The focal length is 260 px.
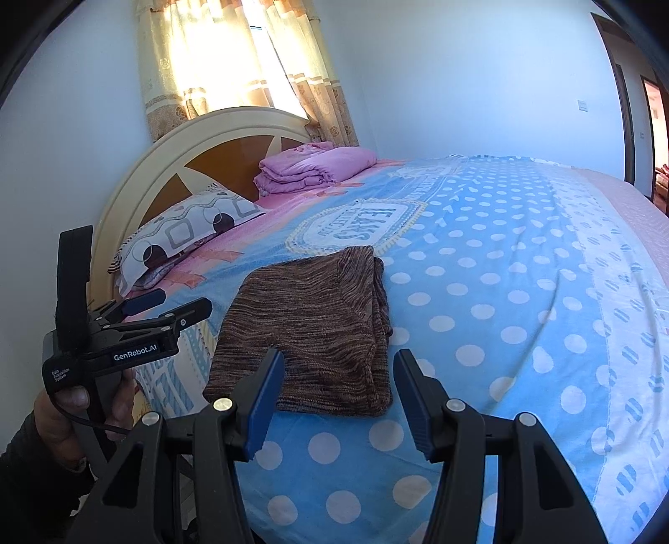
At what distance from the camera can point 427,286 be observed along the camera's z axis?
0.351 metres

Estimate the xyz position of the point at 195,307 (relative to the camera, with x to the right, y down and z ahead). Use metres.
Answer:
(-0.119, 0.016, 0.192)

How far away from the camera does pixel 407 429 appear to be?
0.189m

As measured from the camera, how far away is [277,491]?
0.550 ft

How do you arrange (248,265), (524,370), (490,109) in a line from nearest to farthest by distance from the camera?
1. (524,370)
2. (248,265)
3. (490,109)

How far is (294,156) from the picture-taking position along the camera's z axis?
123.8 centimetres

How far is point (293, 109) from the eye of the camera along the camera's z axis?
51.68 inches

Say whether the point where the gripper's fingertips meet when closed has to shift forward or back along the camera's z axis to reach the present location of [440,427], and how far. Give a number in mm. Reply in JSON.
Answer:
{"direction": "back", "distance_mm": 63}

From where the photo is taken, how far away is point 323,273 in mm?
361

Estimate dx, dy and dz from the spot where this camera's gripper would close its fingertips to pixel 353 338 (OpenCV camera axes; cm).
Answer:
(1.5, 1.3, 11.9)

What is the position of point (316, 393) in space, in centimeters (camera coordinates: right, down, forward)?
(-2.0, 9.8, 22.5)

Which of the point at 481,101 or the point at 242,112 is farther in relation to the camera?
the point at 481,101

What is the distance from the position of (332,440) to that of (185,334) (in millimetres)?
311

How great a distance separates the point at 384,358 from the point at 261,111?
148.8 cm

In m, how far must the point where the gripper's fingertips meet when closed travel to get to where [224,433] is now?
0.074

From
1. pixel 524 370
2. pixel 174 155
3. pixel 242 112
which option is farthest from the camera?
pixel 242 112

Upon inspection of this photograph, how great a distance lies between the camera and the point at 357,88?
190.8 centimetres

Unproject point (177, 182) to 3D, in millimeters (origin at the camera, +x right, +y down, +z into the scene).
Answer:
(-719, -474, 922)

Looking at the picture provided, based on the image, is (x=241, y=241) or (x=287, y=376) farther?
(x=241, y=241)

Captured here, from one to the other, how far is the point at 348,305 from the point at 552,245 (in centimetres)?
38.7

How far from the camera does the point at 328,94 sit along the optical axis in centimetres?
148.7

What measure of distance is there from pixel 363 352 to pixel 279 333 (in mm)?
113

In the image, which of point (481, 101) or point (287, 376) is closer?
point (287, 376)

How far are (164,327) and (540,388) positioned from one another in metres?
0.314

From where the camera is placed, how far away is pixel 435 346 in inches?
10.07

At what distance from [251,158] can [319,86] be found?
2.679ft

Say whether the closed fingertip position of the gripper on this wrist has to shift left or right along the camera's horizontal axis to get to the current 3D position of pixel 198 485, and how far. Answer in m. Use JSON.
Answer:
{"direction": "left", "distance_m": 0.036}
